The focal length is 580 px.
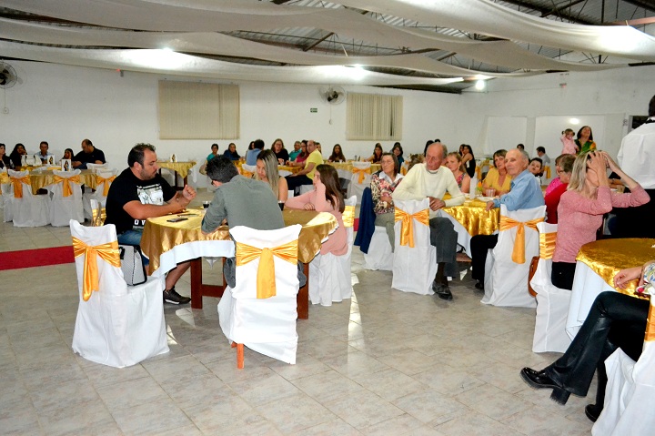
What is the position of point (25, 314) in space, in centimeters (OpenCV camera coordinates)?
(-229, 73, 435)

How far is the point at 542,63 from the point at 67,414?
32.3 feet

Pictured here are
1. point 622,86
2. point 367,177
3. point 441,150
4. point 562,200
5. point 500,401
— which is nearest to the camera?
point 500,401

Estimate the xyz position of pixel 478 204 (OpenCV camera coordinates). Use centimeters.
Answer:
(138, -12, 526)

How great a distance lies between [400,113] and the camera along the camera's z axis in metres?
18.5

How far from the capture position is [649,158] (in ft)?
14.0

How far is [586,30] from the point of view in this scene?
23.3 ft

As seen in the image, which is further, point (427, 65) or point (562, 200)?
point (427, 65)

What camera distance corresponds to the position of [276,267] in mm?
3350

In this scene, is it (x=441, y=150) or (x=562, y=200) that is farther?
(x=441, y=150)

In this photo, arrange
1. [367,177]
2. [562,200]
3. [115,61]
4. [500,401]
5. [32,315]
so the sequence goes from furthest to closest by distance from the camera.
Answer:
[367,177]
[115,61]
[32,315]
[562,200]
[500,401]

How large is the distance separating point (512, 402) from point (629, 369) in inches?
28.3

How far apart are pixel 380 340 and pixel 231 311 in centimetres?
105

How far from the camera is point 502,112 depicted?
60.5ft

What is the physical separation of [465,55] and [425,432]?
7757mm

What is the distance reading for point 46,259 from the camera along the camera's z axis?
6207 mm

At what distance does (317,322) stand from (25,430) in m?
2.08

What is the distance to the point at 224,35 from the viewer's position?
793 centimetres

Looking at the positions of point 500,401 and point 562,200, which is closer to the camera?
point 500,401

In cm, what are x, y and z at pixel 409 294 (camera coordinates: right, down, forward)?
(72, 67, 503)

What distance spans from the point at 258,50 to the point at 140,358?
6.26 meters

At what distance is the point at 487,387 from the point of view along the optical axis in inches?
126

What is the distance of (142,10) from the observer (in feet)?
18.7
